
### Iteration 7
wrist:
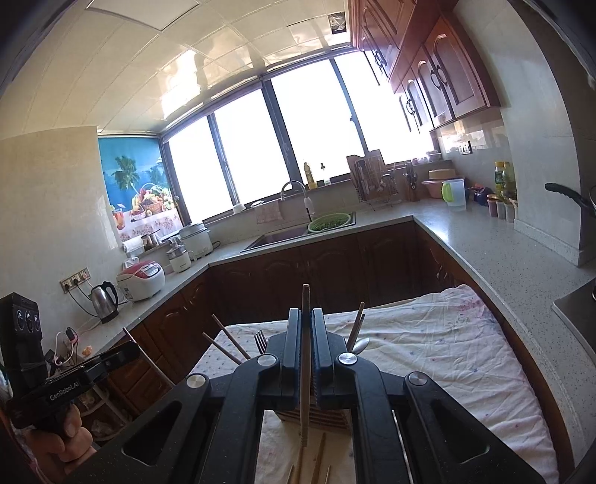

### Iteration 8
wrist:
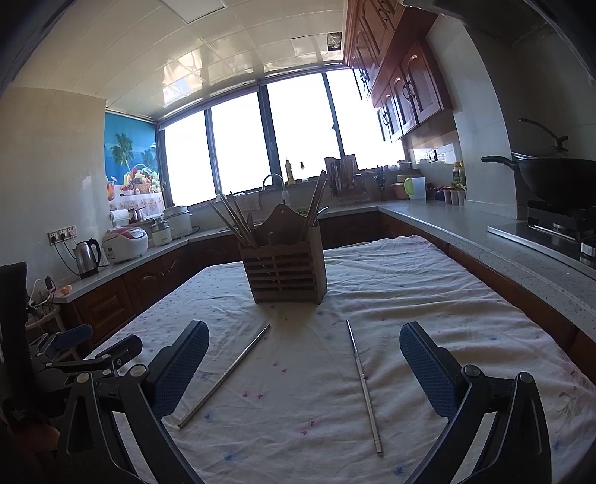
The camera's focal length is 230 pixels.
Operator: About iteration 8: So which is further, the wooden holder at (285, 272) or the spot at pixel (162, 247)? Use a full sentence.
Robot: When the wooden holder at (285, 272) and the spot at pixel (162, 247) are compared by camera distance, the farther is the spot at pixel (162, 247).
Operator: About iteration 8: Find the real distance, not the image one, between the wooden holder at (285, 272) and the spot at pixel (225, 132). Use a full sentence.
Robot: The wooden holder at (285, 272) and the spot at pixel (225, 132) are 2.29 m apart.
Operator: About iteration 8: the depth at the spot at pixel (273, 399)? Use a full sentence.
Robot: Seen from the camera, the spot at pixel (273, 399) lies at a depth of 0.21 m.
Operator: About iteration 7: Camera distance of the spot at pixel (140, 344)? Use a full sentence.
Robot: The depth at the spot at pixel (140, 344) is 0.90 m.
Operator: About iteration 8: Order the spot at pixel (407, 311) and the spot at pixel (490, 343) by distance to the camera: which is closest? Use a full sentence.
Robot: Between the spot at pixel (407, 311) and the spot at pixel (490, 343), the one more in the foreground is the spot at pixel (490, 343).
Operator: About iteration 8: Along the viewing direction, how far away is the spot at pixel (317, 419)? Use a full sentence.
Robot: Relative to the camera, the spot at pixel (317, 419) sits at a depth of 0.17 m.
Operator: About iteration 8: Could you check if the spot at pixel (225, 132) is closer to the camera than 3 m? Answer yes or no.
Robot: yes
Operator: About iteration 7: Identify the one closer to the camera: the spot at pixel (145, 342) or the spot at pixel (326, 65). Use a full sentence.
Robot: Measured from the camera, the closer of the spot at pixel (145, 342) and the spot at pixel (326, 65) is the spot at pixel (145, 342).
